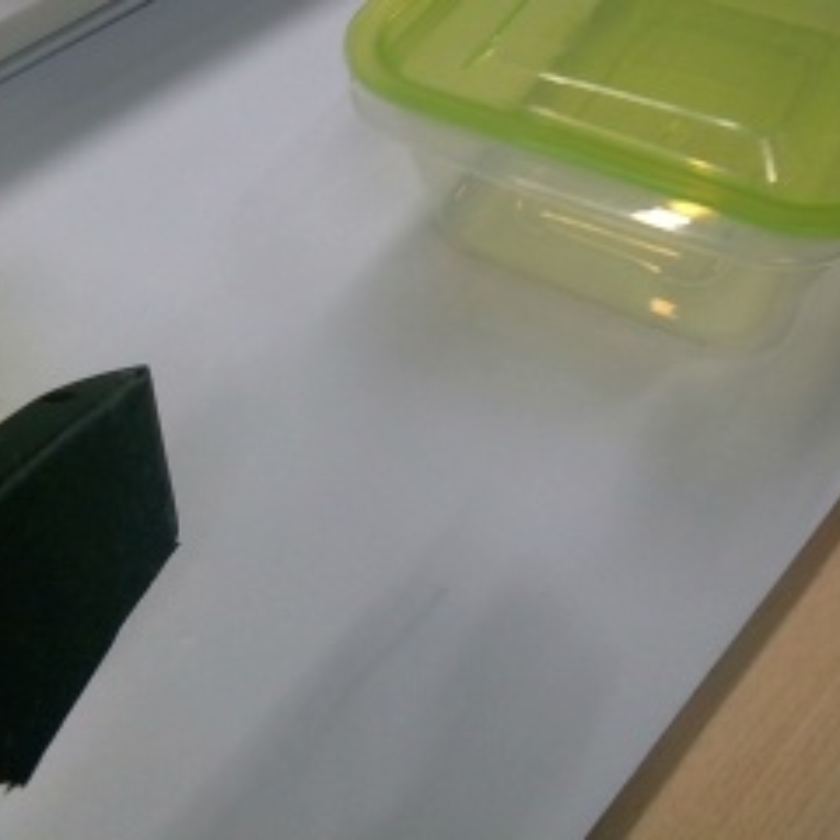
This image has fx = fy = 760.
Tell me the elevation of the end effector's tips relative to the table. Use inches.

1.9

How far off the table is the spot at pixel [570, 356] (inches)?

0.0

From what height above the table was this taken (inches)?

5.5

